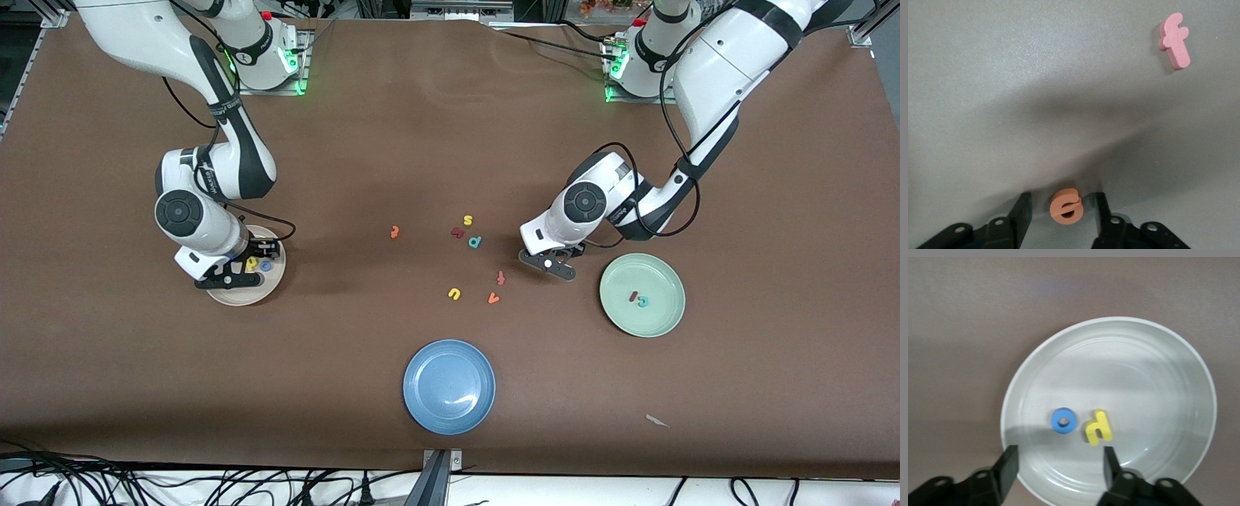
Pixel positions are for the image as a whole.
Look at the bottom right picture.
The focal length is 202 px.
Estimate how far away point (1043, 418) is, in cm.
19.7
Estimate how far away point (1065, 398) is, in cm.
19.5
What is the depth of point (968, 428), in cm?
19.9
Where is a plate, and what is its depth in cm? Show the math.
Position in the image: (1157, 361)
Edge pixels: (1001, 435), (1213, 382)
Apparent size = √((1213 - 1001)² + (435 - 382)²) = 219 px
Actual size ≈ 19.4 cm
Distance from the camera = focal length · actual size / apparent size = 202 · 19.4 / 219 = 17.9 cm
